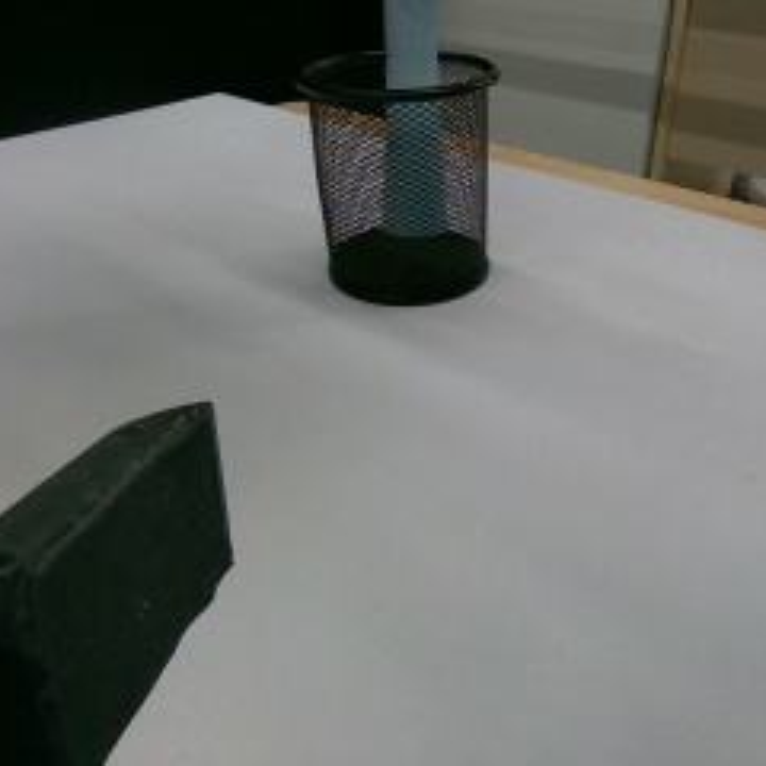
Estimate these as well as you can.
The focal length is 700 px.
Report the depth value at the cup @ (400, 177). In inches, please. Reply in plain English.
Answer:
From the lens, the cup @ (400, 177) is about 11.8 in away.
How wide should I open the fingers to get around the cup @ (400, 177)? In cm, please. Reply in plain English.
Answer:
The estimated width of the cup @ (400, 177) is 7.6 cm.
